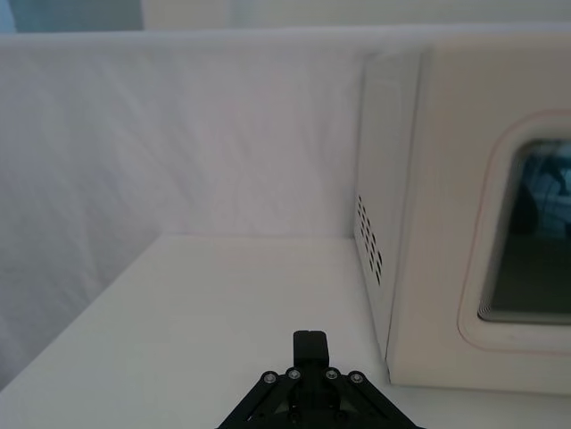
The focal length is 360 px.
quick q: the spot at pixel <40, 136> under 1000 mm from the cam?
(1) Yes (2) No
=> 1
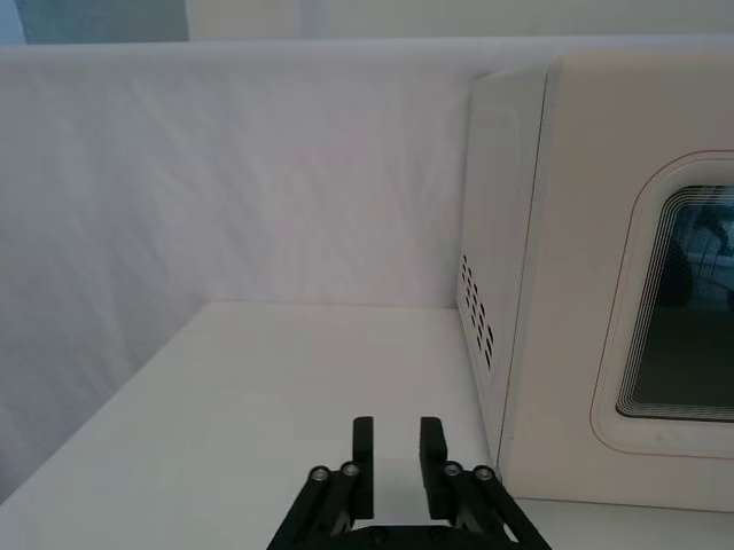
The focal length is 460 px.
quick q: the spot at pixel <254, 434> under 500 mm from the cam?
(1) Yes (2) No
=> 1
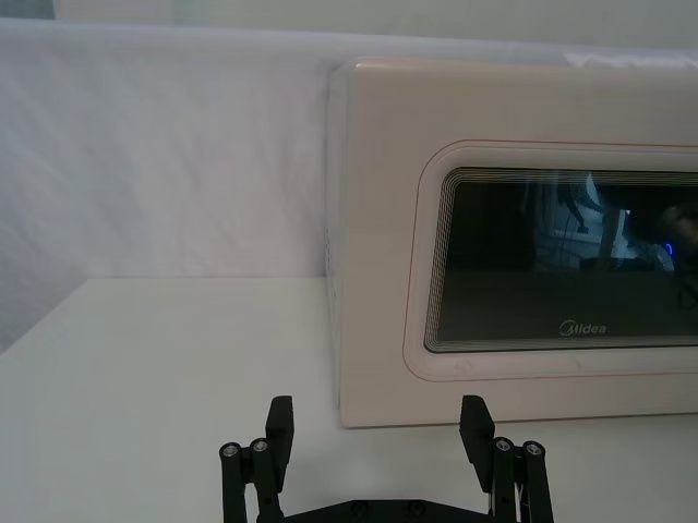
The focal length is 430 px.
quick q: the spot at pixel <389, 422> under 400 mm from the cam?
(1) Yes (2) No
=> 1
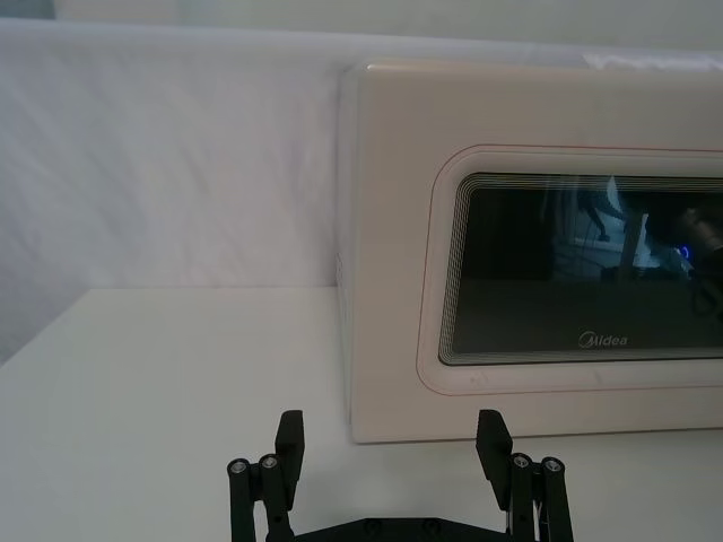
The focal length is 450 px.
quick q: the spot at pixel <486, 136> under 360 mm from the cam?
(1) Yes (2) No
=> 1
